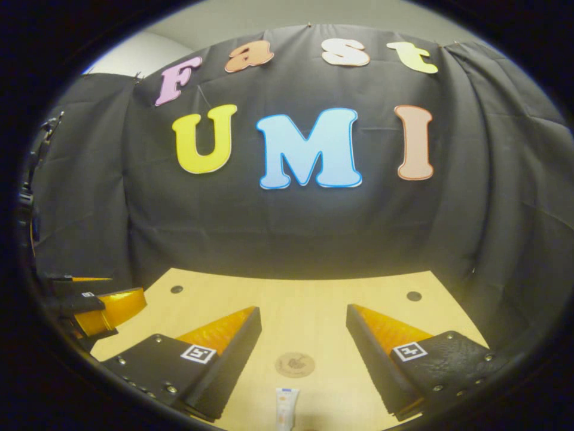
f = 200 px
farther target (point x=229, y=137, point x=371, y=148)	point x=229, y=137
farther object (point x=242, y=272 | point x=394, y=236)	point x=242, y=272
point x=309, y=307 distance to camera (cm)	52.6
